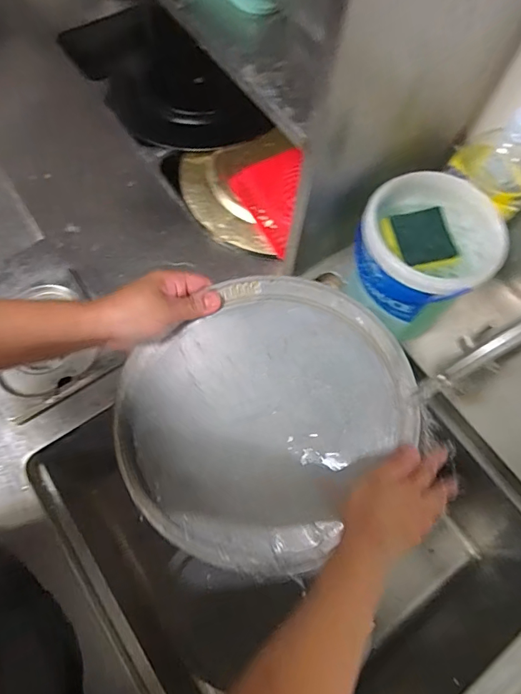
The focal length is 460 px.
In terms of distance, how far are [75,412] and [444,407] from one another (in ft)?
1.612

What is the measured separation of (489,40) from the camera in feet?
1.564

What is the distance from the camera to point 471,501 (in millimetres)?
890

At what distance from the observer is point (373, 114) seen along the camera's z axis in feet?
1.531

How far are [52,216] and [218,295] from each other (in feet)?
1.346

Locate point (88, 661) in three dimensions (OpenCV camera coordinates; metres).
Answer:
(-0.193, 0.353, 0.516)

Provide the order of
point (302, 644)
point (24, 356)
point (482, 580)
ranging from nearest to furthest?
point (302, 644)
point (24, 356)
point (482, 580)

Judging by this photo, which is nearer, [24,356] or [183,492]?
[24,356]

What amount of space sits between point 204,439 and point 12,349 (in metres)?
0.196

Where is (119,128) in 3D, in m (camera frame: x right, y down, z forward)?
(-0.248, -0.386, 0.813)

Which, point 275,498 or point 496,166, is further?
point 496,166

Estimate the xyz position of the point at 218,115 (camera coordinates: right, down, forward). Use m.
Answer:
(-0.068, -0.380, 0.757)

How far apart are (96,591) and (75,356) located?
291 mm

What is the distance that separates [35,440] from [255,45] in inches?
20.85

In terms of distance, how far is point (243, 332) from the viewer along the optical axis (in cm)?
45.1

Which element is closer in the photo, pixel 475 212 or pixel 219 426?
pixel 219 426

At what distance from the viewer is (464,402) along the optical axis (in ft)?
2.152

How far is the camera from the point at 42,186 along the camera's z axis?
29.11 inches

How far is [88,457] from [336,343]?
0.468 meters

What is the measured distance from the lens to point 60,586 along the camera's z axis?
543 mm

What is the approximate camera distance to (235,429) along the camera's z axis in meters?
0.470

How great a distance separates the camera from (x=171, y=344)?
1.473ft

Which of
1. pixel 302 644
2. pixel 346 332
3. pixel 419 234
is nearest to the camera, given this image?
pixel 302 644
